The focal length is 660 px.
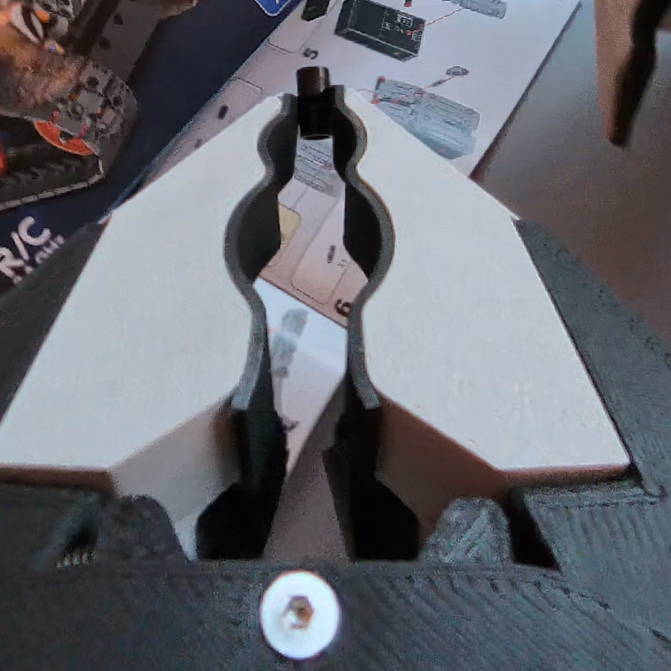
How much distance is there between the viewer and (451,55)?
271 mm

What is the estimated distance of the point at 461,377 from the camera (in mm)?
77

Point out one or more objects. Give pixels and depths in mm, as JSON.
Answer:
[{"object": "small black pin", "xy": [313, 100], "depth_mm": 135}]

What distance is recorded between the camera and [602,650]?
57 mm

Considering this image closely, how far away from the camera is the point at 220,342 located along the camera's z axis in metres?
0.08

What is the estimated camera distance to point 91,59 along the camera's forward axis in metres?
0.22

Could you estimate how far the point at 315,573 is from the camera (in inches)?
2.36

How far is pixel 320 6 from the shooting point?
0.952ft

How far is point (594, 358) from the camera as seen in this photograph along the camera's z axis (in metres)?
0.08
